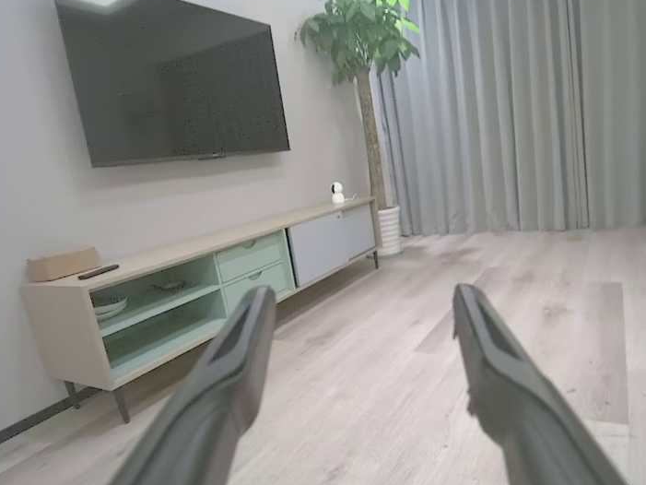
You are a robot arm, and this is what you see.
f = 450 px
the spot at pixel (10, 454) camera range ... 1531 millimetres
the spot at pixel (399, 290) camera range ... 2554 millimetres
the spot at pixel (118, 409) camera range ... 1710 millimetres
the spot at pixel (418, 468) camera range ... 1079 millimetres
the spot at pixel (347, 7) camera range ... 2994 millimetres
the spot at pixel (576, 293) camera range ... 2029 millimetres
